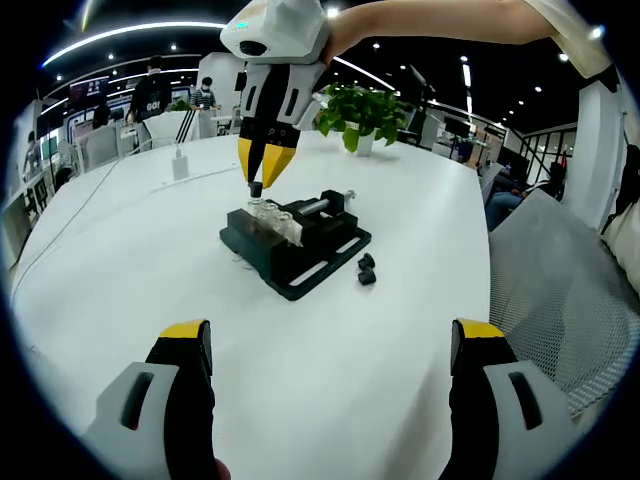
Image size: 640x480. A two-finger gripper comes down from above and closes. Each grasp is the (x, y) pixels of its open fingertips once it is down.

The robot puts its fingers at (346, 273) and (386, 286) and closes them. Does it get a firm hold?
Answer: Yes

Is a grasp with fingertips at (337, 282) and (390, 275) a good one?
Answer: Yes

